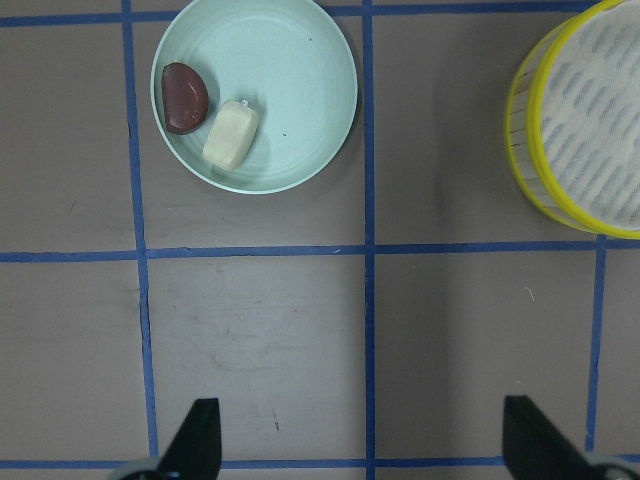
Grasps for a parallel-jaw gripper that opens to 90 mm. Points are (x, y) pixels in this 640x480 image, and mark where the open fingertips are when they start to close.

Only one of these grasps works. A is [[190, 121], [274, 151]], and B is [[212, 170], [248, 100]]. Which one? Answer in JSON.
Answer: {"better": "B", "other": "blocked"}

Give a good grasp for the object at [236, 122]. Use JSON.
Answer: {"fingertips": [[218, 172], [249, 101]]}

